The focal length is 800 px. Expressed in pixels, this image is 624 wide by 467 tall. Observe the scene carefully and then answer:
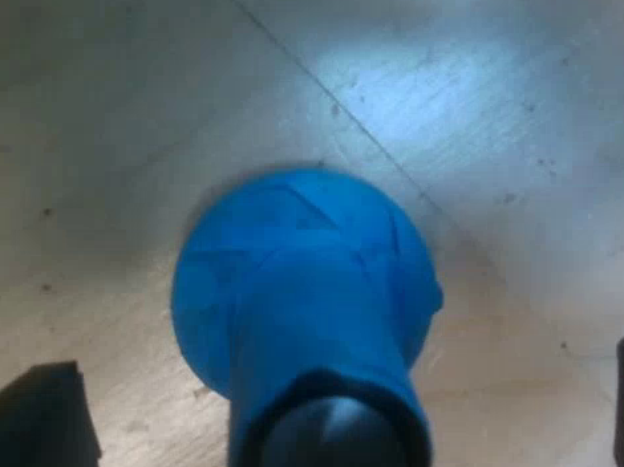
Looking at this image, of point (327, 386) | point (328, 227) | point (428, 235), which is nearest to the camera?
point (327, 386)

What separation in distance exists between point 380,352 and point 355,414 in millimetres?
12

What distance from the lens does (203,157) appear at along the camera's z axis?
15.0cm

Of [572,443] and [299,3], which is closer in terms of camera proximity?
[299,3]

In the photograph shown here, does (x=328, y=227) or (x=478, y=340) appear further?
(x=478, y=340)

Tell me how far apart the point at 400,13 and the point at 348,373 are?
82 millimetres

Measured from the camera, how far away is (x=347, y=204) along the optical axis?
13.9cm

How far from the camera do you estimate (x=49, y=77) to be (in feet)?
0.476

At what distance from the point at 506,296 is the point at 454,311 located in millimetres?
11

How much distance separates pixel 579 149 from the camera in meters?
0.155

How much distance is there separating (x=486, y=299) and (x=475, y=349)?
0.011m

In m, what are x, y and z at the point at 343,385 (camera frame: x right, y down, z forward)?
(0.003, 0.016, 0.087)

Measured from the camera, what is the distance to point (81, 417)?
11.6 cm

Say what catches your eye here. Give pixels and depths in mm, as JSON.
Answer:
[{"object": "blue tamper", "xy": [304, 328], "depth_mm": 100}]

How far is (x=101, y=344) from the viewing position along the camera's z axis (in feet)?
0.516

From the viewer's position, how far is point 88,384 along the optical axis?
0.159m

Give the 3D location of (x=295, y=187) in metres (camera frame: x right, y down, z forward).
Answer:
(-0.003, -0.008, 0.139)

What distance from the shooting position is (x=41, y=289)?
154 mm
